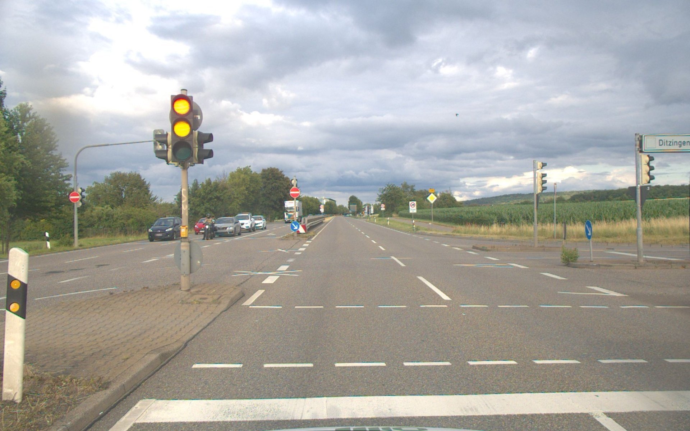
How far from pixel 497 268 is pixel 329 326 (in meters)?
10.1

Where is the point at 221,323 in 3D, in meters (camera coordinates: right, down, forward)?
(-1.79, 1.48, 8.07)

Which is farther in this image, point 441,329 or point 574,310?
point 574,310

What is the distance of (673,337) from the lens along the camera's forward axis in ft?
24.1

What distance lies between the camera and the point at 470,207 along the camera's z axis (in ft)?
248

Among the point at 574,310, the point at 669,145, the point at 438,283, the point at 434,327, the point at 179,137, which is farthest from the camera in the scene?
the point at 669,145

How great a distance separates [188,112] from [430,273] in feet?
25.1

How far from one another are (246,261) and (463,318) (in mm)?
11684

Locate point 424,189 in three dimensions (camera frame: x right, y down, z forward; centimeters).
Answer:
(584, -172, 4583)

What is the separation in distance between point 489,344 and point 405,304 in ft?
10.4

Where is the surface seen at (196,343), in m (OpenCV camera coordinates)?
(-1.85, 1.50, 6.96)

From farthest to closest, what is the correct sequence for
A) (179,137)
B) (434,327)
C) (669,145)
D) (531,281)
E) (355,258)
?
(355,258)
(669,145)
(531,281)
(179,137)
(434,327)

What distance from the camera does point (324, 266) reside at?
17.2 metres

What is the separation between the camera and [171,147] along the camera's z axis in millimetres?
10437

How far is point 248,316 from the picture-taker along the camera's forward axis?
8.76 m

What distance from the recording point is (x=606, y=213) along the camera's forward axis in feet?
158

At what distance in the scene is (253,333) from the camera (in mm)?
7487

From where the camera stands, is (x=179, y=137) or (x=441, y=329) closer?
(x=441, y=329)

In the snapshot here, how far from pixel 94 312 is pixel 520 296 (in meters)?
7.45

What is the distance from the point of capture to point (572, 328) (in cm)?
787

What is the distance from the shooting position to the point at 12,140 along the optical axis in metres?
32.2

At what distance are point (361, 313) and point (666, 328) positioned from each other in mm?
4290

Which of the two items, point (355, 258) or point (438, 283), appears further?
point (355, 258)
